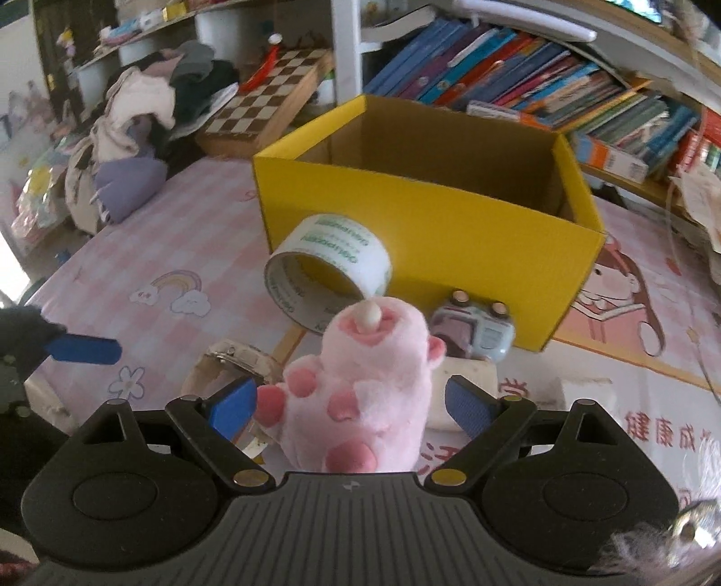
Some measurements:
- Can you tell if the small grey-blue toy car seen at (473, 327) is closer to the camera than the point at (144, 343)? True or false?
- true
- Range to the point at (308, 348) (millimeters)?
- 250 millimeters
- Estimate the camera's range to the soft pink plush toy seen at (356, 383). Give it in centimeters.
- 14.6 centimeters
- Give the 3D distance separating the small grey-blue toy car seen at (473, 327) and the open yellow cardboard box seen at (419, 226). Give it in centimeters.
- 7.5 centimeters
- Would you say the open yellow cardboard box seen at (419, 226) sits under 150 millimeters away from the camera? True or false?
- false
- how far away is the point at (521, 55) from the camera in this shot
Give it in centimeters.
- 40.0 centimeters
